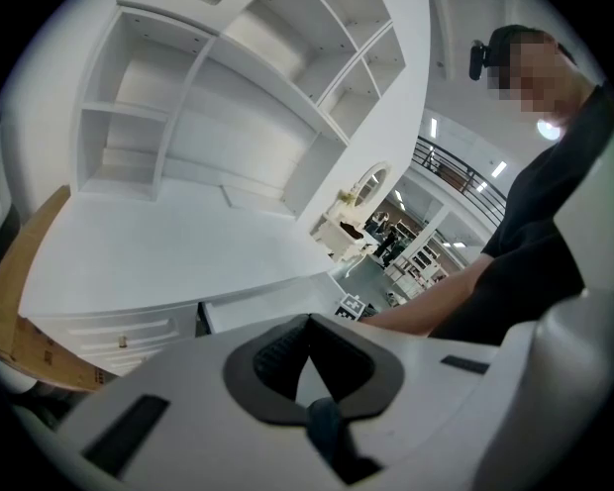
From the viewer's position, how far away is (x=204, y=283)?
0.942 feet

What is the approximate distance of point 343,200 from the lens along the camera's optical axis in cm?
138.5

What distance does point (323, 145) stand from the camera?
0.75 meters

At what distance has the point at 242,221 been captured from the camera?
0.55 meters

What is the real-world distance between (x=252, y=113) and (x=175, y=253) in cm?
64.5

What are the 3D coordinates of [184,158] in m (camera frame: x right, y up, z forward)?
(-0.518, 0.366, 0.472)

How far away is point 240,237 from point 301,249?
0.27 meters

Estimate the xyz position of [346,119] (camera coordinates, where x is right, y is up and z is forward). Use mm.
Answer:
(209, 673, 640)

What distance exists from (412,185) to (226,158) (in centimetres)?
516.2

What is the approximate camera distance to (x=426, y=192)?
10.488ft

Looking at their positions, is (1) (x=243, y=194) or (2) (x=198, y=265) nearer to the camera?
(2) (x=198, y=265)

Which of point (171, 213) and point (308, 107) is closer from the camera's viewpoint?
point (171, 213)

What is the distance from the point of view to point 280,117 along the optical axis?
0.59m

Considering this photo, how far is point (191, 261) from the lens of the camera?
30.3cm

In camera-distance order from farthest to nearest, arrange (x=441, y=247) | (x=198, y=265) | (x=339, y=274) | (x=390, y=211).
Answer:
(x=390, y=211)
(x=441, y=247)
(x=339, y=274)
(x=198, y=265)

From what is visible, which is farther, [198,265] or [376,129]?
[376,129]

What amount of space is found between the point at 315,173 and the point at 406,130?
1451 millimetres

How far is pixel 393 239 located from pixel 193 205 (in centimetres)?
496.9

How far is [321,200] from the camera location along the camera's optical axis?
1.28 metres

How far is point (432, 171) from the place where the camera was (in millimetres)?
3041

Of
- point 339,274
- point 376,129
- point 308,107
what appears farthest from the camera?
point 339,274

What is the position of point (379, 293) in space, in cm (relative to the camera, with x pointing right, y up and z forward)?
(144.5, -96.0, 273.6)

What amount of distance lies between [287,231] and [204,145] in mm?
545
